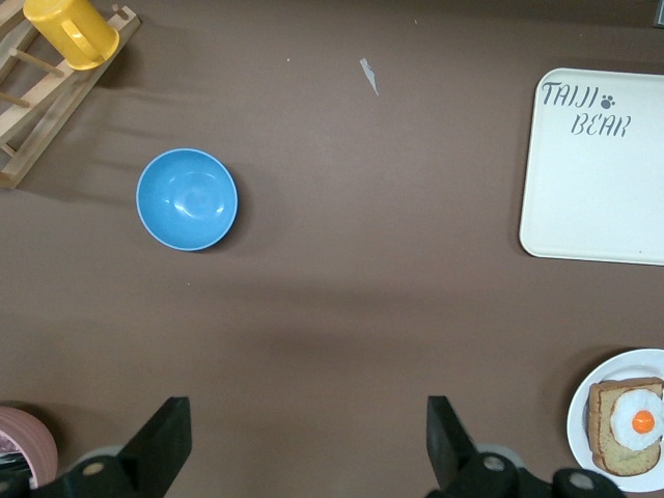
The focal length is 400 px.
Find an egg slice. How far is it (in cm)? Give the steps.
Pixel: (637, 424)
Endpoints: (637, 389), (637, 450)
Span in the image = 450 - 389 = 61 px
Actual span: about 9.0 cm
Distance = focal length * actual span / span in the image = 400 * 9.0 / 61 = 59.0 cm
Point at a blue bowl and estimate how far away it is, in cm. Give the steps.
Pixel: (185, 191)
Endpoints: (186, 148), (186, 250)
Span in the image = 250 - 148 = 102 px
Actual span: about 13.5 cm
Distance = focal length * actual span / span in the image = 400 * 13.5 / 102 = 52.9 cm
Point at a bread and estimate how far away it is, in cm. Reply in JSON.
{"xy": [612, 457], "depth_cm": 57.5}
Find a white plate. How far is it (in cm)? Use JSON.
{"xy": [641, 362], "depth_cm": 58.2}
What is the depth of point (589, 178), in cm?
57.1
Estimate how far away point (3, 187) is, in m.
0.578
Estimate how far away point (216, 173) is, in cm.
54.9
